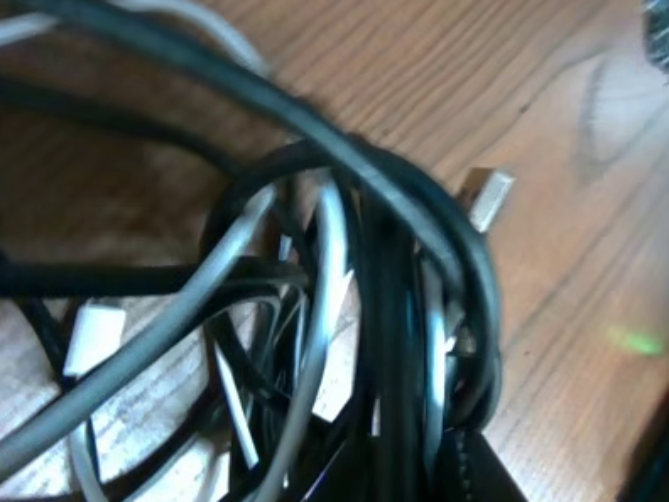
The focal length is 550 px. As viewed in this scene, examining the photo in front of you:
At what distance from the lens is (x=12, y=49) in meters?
0.14

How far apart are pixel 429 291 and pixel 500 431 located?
175mm

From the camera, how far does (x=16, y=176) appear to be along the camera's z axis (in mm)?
141

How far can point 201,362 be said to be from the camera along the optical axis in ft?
0.54

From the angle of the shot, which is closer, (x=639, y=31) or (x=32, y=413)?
(x=32, y=413)

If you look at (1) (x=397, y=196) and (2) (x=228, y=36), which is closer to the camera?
(1) (x=397, y=196)

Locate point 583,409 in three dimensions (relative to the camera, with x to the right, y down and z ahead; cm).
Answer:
(12.7, 8.1, 26.1)

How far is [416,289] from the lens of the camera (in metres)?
0.08

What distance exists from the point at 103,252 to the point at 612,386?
250mm

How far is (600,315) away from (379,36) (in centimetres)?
17.6

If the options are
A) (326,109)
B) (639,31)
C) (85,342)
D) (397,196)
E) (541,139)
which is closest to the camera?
(397,196)

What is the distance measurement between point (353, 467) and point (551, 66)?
0.21m

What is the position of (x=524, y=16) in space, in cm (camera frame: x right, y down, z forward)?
(7.7, -9.5, 21.6)

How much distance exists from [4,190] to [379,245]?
0.330 ft

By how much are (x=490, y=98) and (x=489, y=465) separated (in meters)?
0.17

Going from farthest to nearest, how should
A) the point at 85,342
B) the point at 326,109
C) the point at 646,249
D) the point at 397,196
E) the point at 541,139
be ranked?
the point at 646,249 → the point at 541,139 → the point at 326,109 → the point at 85,342 → the point at 397,196

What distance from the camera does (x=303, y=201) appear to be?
0.17 m

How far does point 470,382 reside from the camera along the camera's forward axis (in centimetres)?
9.2

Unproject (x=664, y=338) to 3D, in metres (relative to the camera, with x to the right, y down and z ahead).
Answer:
(0.194, 0.052, 0.295)

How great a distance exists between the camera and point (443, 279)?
8.4cm

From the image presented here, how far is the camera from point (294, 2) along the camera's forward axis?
0.17m

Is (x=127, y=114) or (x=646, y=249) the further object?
(x=646, y=249)

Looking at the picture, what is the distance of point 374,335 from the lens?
0.08 metres
